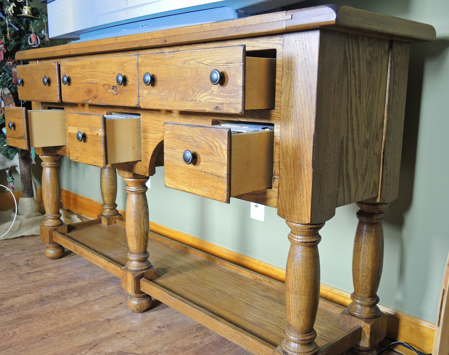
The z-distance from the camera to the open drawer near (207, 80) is one hundred seventy-one centimetres.
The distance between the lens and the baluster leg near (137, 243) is two hundred thirty centimetres.
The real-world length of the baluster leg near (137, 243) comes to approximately fifty centimetres.
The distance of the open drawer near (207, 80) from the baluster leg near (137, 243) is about eighty-three centimetres.
